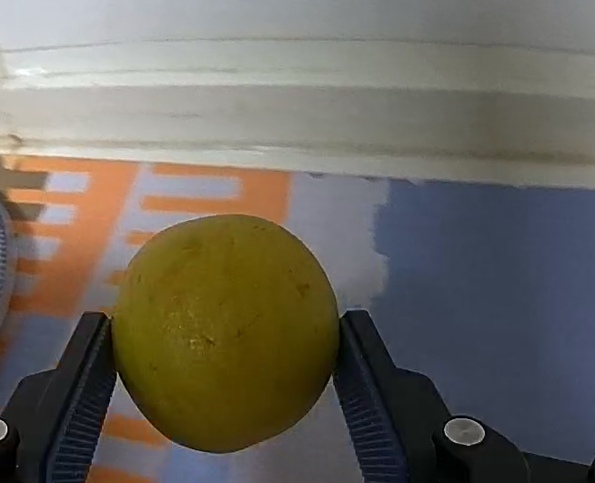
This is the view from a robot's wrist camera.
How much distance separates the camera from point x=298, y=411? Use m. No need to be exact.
0.11 meters

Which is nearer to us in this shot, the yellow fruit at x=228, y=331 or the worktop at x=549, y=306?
The yellow fruit

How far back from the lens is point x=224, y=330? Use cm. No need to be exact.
10 centimeters

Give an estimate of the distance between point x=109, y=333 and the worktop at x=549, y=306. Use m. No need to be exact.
0.19 meters

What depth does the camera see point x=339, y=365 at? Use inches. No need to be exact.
5 inches

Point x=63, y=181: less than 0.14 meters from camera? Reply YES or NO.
NO

